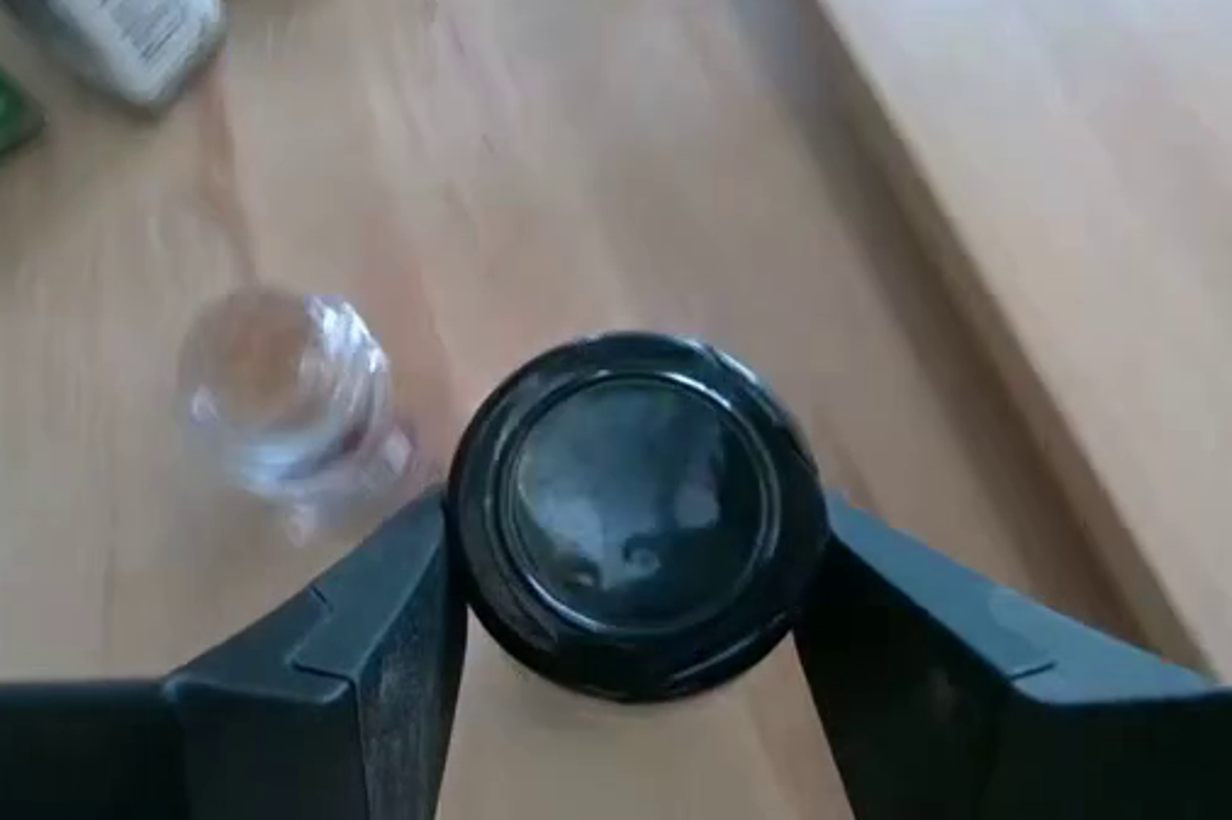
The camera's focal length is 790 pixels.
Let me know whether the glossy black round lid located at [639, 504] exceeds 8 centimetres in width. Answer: No
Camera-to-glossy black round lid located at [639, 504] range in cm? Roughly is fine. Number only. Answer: 9
